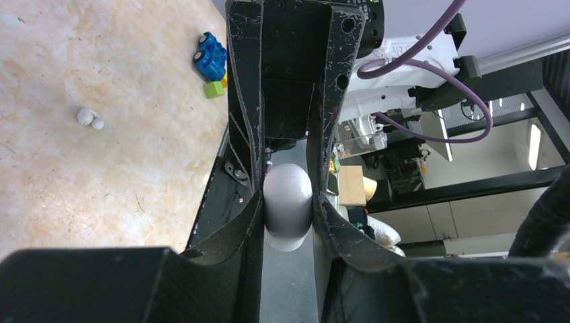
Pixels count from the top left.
Say whether the arm needs to shift left or right to align with the green block at (x=214, y=91).

left

I need the approach-axis distance from the fingertips to the green block at (x=214, y=91).

366 millimetres

